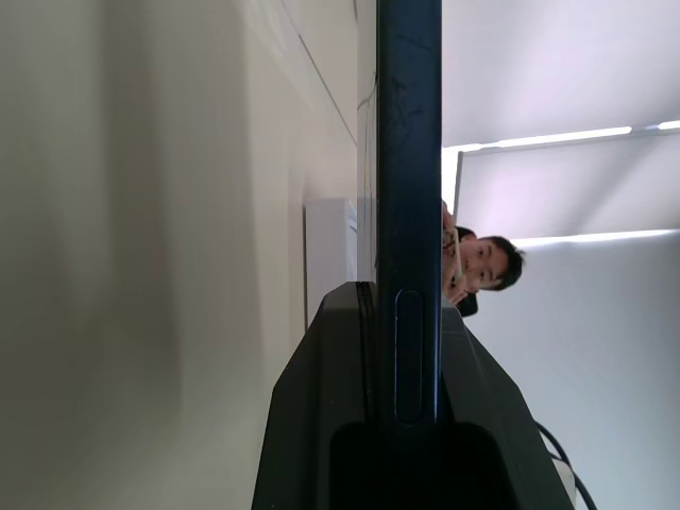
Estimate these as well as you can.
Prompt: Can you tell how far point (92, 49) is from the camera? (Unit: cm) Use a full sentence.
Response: Relative to the camera, point (92, 49) sits at a depth of 10.5 centimetres.

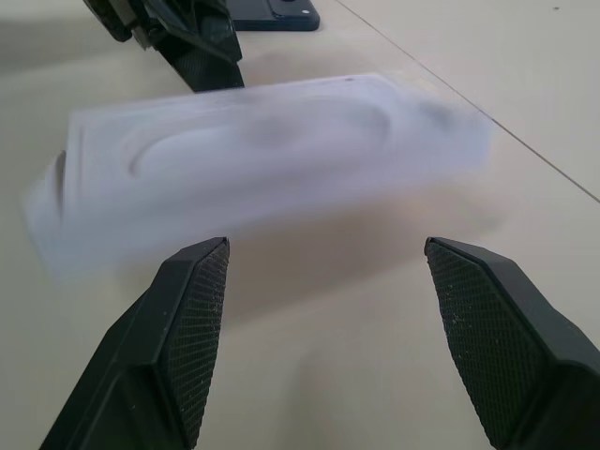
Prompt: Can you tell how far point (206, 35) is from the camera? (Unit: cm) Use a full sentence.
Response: Relative to the camera, point (206, 35) sits at a depth of 18.4 centimetres.

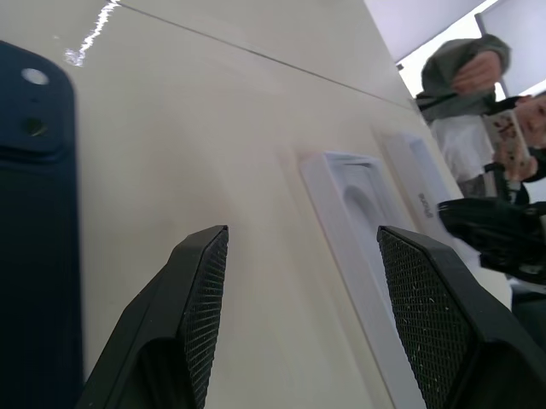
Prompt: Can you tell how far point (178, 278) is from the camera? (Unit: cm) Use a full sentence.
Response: Relative to the camera, point (178, 278) sits at a depth of 7.0 centimetres.

